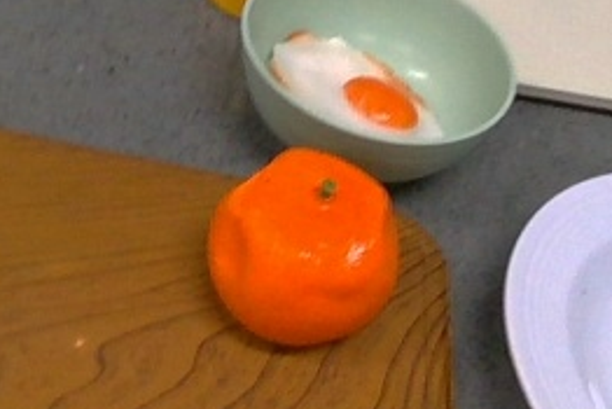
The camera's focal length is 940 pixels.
measured depth of the orange at (304, 237)	33.5 centimeters
the orange at (304, 237)_width	7.1 centimeters
